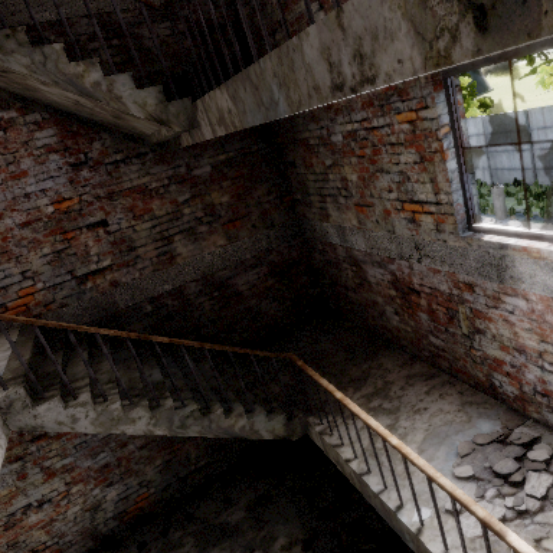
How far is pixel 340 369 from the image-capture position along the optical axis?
6039 millimetres

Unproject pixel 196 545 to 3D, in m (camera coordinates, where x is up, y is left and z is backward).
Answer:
(-3.72, 1.05, -6.54)

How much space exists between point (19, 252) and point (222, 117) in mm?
3847

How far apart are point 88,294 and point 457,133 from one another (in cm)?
509

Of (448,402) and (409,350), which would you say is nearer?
(448,402)

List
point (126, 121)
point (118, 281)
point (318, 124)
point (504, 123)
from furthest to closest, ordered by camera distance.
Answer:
1. point (504, 123)
2. point (118, 281)
3. point (318, 124)
4. point (126, 121)

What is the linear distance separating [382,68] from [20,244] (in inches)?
225

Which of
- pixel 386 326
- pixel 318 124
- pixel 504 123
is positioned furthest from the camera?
pixel 504 123

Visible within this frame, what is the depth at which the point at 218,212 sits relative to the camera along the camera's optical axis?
698 cm

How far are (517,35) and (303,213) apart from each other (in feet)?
20.0

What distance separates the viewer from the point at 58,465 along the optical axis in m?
6.85

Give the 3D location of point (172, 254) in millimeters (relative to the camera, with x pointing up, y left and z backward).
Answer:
(310, 1415, -6863)

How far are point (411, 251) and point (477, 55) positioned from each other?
370 centimetres

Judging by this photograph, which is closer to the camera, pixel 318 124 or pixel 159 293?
pixel 318 124

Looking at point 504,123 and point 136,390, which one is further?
point 504,123

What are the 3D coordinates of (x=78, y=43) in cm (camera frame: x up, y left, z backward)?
(279, 230, -604)

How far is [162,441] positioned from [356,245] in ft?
13.9

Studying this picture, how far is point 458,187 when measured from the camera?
3914 mm

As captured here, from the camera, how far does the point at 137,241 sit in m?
6.68

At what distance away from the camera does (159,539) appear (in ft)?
22.7

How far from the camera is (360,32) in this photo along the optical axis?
1727mm

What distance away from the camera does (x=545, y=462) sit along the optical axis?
11.6 feet

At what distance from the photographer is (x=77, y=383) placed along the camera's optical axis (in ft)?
16.0
